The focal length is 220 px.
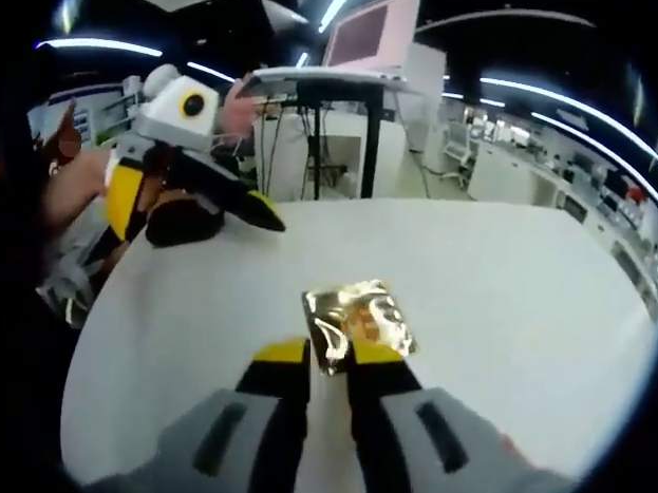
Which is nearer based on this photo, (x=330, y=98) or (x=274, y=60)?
(x=330, y=98)

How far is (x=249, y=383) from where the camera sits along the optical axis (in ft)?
0.228

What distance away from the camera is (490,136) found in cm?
326.6

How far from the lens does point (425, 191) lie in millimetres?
2442

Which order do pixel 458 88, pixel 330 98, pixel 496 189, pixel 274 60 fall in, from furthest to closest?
pixel 274 60, pixel 458 88, pixel 496 189, pixel 330 98

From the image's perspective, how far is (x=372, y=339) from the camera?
13.1 centimetres

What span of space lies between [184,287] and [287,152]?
60.62 inches

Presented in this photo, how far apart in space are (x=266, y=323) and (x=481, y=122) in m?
5.255

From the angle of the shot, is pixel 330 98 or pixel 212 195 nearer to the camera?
pixel 212 195

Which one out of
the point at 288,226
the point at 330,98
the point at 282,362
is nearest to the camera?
the point at 282,362

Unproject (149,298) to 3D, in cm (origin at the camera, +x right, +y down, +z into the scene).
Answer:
(-15.1, 4.4, 13.8)

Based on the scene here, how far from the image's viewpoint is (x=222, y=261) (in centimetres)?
18.3

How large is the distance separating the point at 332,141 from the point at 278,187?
1.830ft

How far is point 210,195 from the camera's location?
187 millimetres

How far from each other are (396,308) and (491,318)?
0.087 meters

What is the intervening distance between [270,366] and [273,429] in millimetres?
36

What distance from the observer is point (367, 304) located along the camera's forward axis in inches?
6.06

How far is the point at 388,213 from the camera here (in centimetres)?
27.0

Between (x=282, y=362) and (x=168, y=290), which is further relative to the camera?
(x=168, y=290)

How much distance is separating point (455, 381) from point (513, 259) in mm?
195

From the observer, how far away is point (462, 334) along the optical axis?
131mm

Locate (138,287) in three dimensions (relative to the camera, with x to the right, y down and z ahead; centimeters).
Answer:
(-17.3, 3.8, 14.4)

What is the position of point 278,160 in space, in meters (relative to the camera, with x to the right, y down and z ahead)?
(-0.375, -0.635, 1.530)
